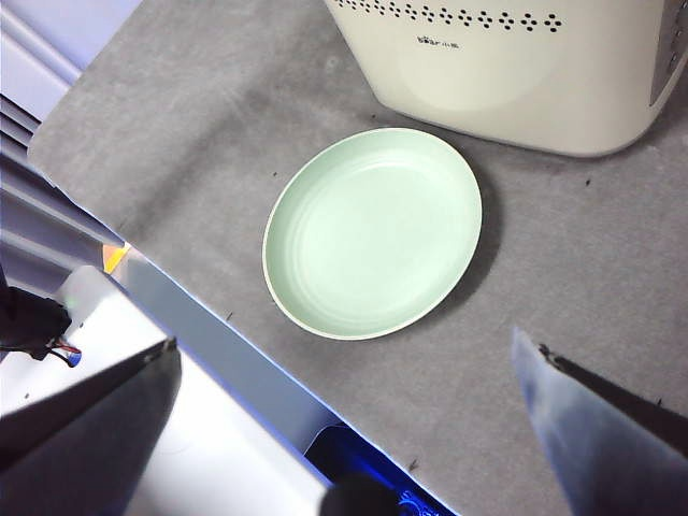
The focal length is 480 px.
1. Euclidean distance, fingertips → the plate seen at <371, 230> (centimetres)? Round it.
~30 cm
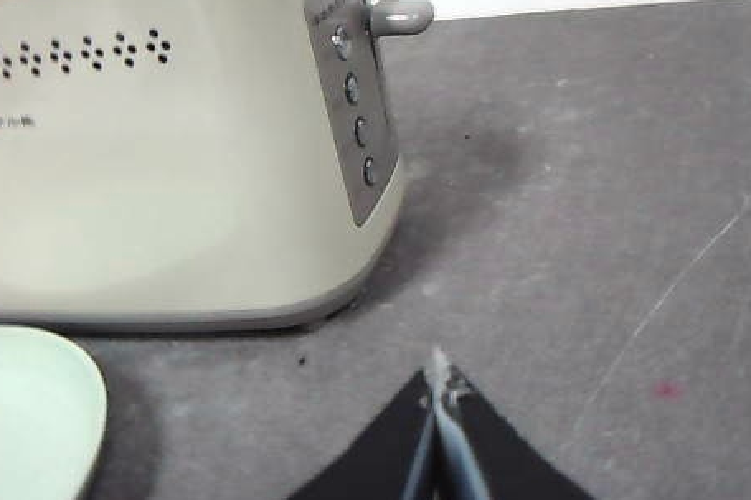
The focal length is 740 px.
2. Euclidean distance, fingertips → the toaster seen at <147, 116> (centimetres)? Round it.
~21 cm
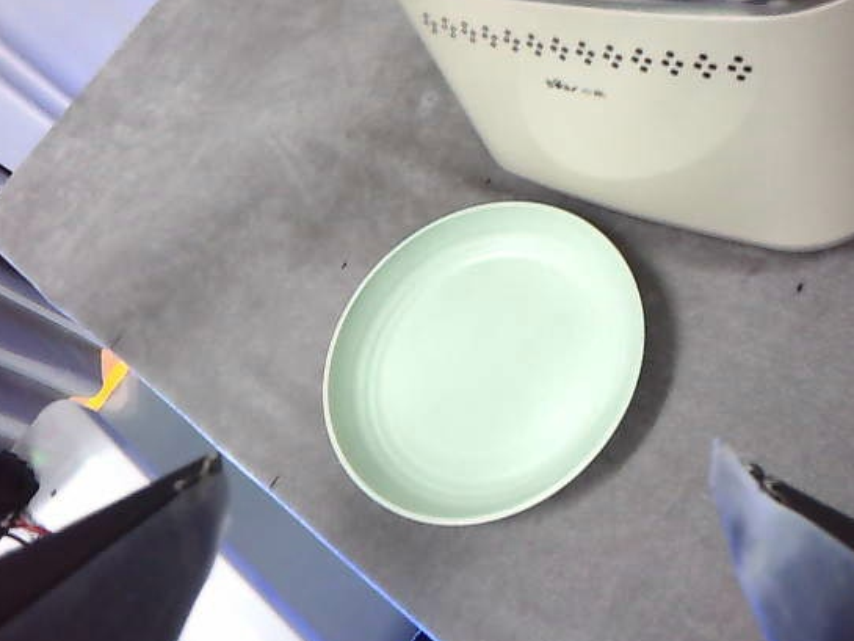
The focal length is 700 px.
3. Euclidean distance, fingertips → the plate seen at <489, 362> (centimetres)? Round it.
~29 cm
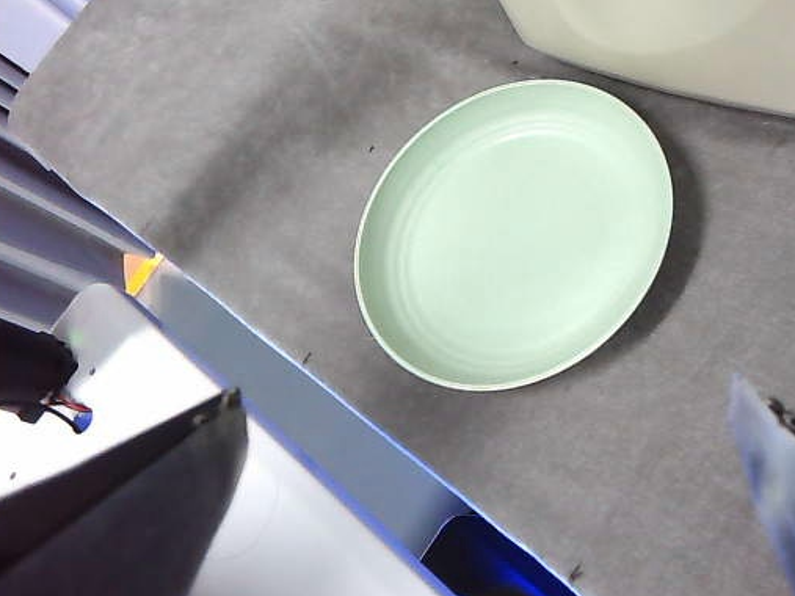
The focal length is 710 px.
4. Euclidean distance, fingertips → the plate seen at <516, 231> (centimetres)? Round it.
~30 cm
